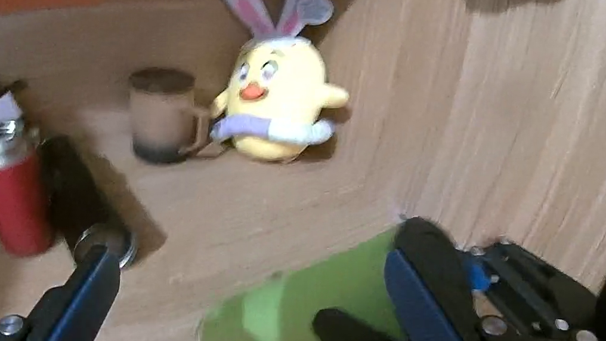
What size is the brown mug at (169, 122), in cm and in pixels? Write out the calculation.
Actual span: about 13.6 cm
Endpoints: (169, 67), (169, 163)
Span in pixels = 163 - 67 = 96 px
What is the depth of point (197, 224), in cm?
39.5
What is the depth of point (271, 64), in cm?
48.1
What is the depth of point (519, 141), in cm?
30.0
